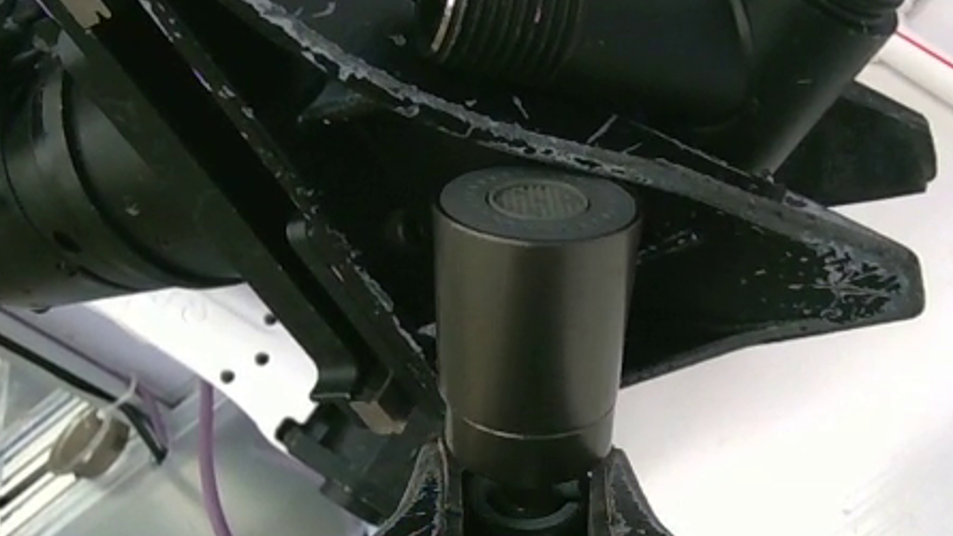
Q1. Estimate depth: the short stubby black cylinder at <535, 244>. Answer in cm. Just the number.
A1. 10.0

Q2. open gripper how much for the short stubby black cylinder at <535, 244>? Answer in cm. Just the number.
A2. 2.5

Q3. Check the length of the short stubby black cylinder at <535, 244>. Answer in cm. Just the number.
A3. 4.6

